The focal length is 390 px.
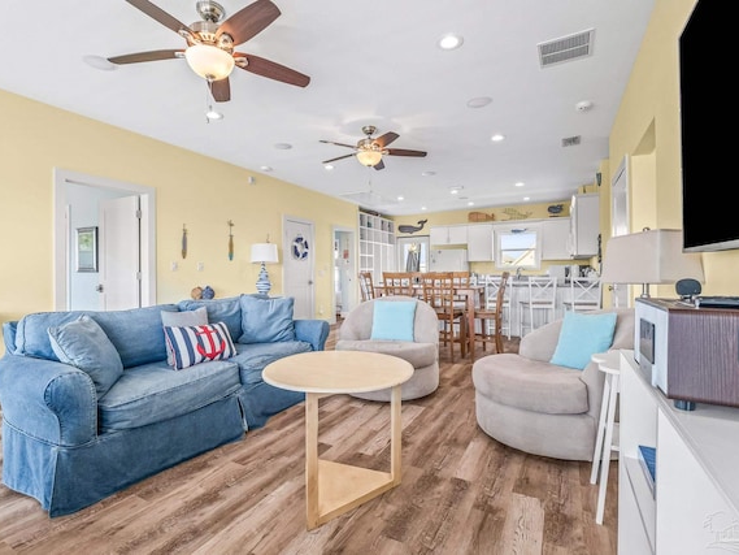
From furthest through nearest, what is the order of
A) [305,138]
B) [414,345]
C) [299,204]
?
[299,204] → [305,138] → [414,345]

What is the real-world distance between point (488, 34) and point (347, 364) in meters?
2.30

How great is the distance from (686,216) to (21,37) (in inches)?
152

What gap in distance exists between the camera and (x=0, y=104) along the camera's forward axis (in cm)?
316

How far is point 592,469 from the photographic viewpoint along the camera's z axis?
2.03 meters

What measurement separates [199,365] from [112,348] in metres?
0.50

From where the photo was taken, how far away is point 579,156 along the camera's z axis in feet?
17.1

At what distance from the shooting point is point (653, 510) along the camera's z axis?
1.01m

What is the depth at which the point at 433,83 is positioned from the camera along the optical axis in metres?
3.20

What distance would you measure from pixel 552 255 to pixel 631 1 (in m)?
6.61

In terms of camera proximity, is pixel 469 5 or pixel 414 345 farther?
pixel 414 345

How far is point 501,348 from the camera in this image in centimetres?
488

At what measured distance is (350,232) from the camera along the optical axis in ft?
27.7

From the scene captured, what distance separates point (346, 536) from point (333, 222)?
6.57 meters

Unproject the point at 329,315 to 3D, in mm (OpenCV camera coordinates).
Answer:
(-809, 751, 7669)

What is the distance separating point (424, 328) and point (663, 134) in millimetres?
2139

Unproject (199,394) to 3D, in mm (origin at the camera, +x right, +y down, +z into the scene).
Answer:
(-1009, 692, 2259)

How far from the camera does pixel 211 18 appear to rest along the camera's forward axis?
2.29 meters

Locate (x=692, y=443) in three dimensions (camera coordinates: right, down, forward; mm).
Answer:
(556, 287, 680)

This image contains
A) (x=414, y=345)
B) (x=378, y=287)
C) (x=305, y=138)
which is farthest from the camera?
(x=378, y=287)

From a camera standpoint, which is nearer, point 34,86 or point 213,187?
point 34,86

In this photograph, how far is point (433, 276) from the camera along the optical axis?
15.1 ft

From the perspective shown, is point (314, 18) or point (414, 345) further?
point (414, 345)
